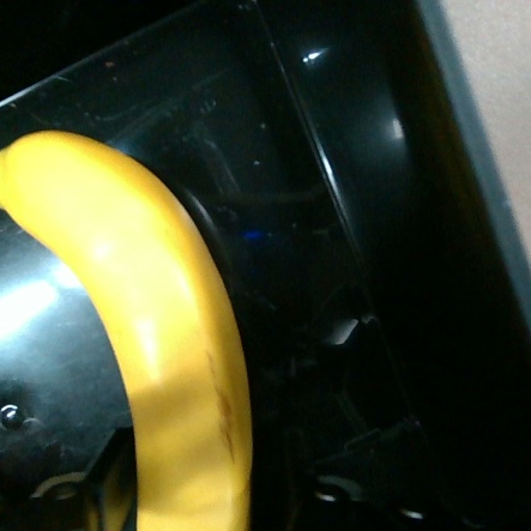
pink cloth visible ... No.
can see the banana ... Yes.
